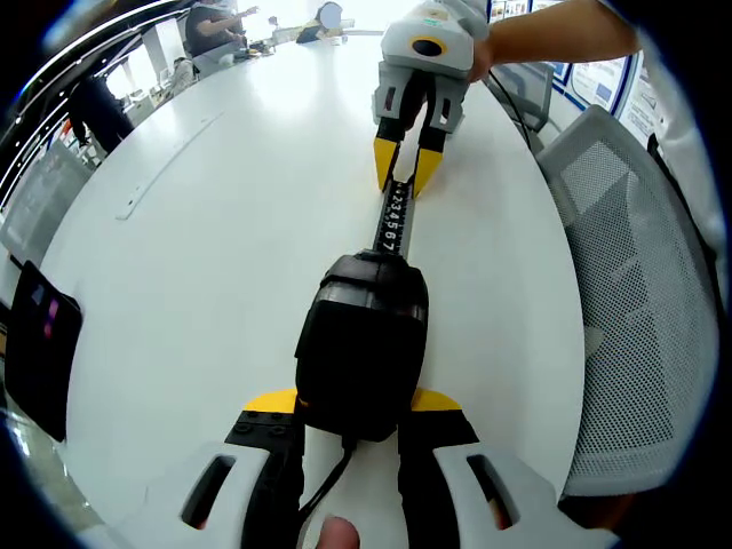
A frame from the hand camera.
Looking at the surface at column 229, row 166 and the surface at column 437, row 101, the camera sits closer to the surface at column 437, row 101.
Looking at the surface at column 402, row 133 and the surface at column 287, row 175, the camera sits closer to the surface at column 402, row 133.
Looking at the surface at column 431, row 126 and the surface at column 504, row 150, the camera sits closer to the surface at column 431, row 126.
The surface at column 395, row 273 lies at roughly 8.2 centimetres from the camera.
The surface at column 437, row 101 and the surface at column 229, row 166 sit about 25.8 centimetres from each other.
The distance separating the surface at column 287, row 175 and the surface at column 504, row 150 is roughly 30.8 centimetres.
